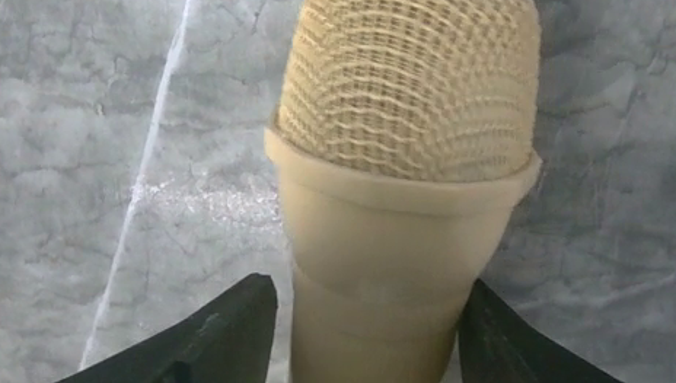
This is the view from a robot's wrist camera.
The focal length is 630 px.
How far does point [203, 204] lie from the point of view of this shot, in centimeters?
Roughly 16.6 centimeters.
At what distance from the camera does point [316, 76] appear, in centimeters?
Roughly 9.8 centimeters.
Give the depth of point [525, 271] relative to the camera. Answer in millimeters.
Roughly 144 millimeters.
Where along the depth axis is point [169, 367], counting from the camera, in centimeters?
Roughly 8.9 centimeters.
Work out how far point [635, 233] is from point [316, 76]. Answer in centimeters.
Roughly 8.2 centimeters.
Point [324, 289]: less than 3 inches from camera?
Nope.
